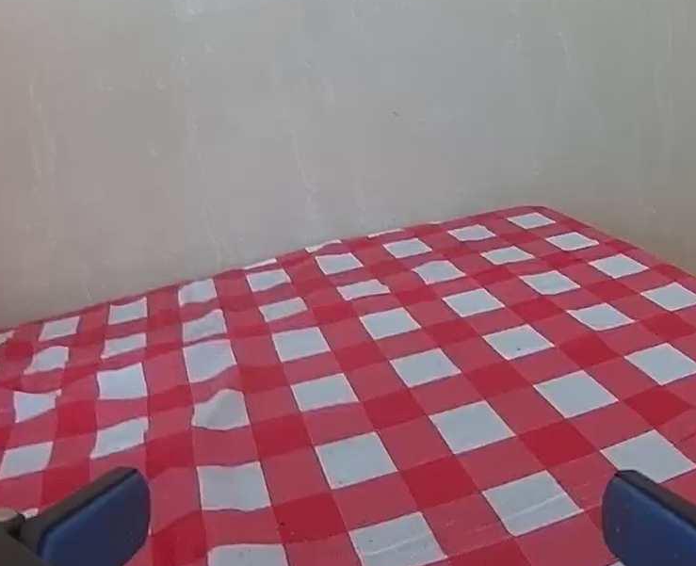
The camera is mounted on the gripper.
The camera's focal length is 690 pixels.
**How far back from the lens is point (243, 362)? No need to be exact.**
41 cm

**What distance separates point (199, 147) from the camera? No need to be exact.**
54 cm

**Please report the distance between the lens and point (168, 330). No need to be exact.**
47 cm

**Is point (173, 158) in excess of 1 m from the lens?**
No

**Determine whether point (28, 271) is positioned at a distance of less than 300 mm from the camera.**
No

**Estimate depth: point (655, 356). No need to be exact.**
34 cm

